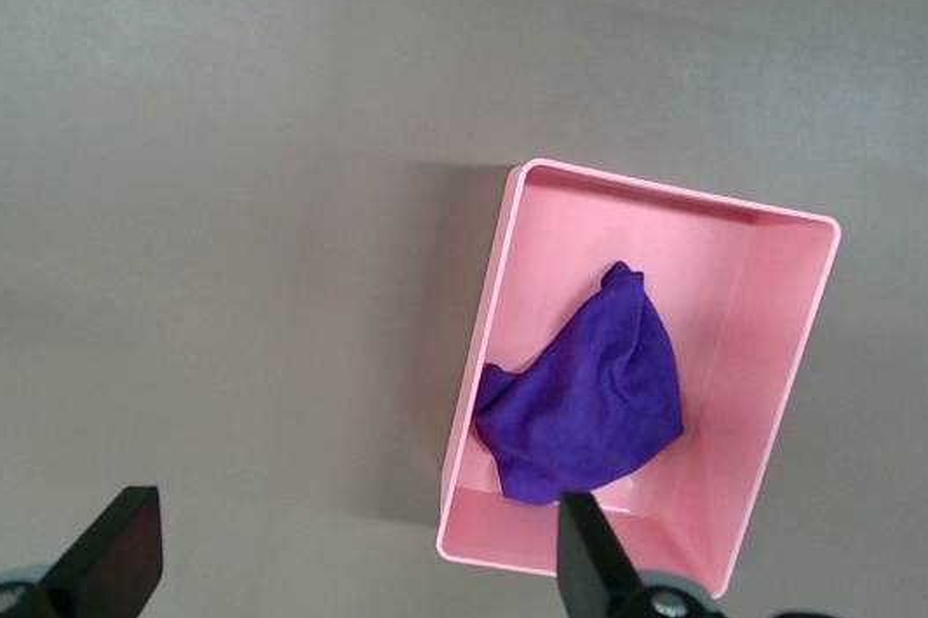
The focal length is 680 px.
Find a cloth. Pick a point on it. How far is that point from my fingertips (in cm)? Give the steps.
Where the fingertips would meet: pixel (367, 505), depth ≈ 16.4 cm
Cloth: pixel (571, 423), depth ≈ 59.0 cm
Ahead = object depth − fingertip depth = 59.0 − 16.4 = 42.6 cm
Right of the fingertips ≈ 15.1 cm
Down from the fingertips ≈ 8.4 cm
Distance = √(ahead² + right² + down²) = √(42.6² + 15.1² + 8.4²) = 46.0 cm
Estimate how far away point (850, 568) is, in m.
0.66
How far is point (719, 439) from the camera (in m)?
0.59
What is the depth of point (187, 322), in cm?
59.2
